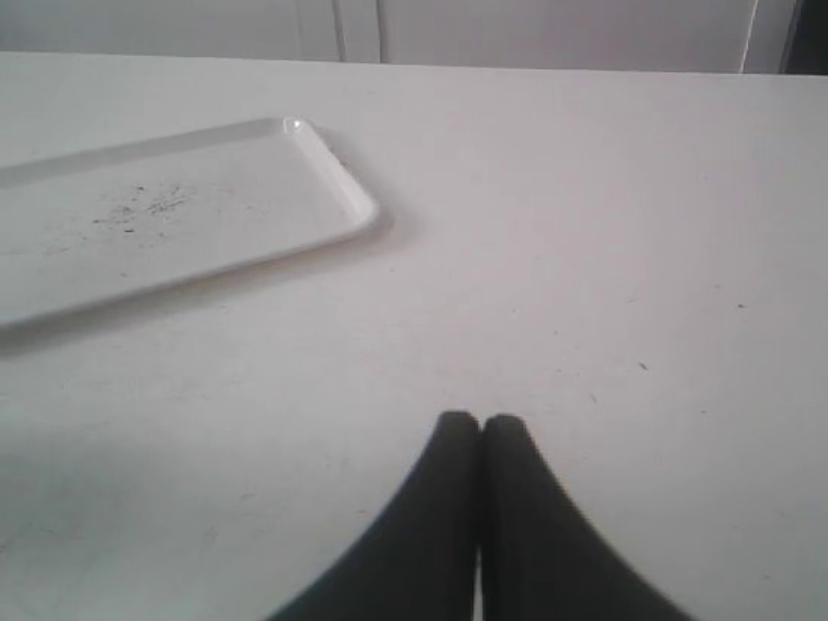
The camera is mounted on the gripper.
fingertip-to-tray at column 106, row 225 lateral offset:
9.2 inches left
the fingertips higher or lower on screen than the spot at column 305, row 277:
lower
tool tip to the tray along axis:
14.1 inches
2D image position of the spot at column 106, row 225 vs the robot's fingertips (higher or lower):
higher
